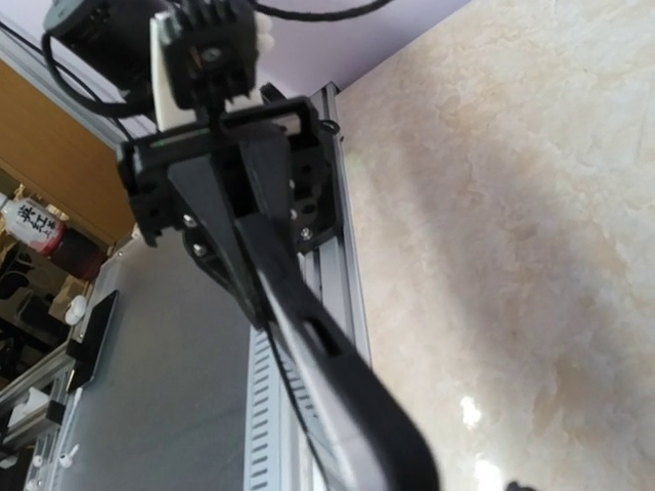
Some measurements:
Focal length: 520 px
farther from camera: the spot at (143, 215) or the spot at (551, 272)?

The spot at (551, 272)

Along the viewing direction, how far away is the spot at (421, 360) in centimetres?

35.7 cm

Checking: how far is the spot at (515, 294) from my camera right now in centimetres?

33.6 cm

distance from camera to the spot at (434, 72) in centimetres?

56.6 cm

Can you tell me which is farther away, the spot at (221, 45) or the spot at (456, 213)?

The spot at (456, 213)

